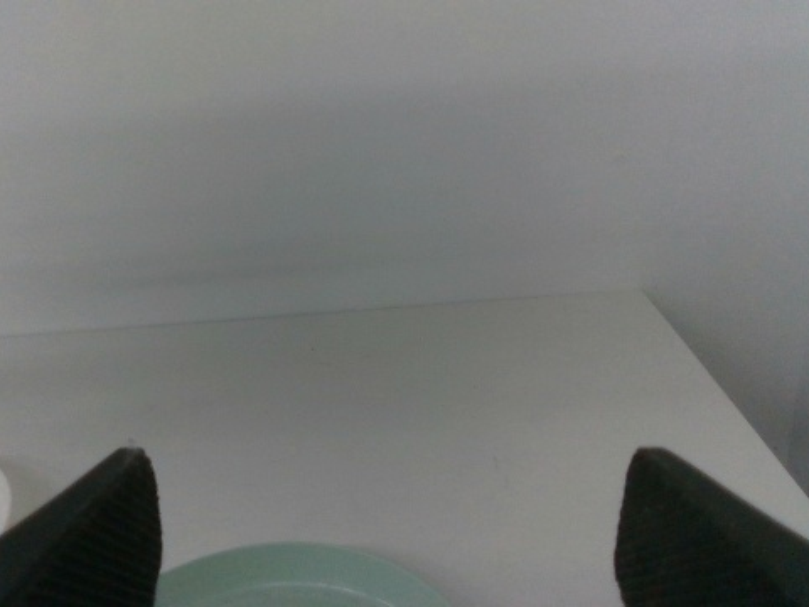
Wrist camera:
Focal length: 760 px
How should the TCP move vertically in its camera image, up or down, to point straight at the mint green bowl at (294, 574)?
down
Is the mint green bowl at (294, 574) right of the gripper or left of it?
left
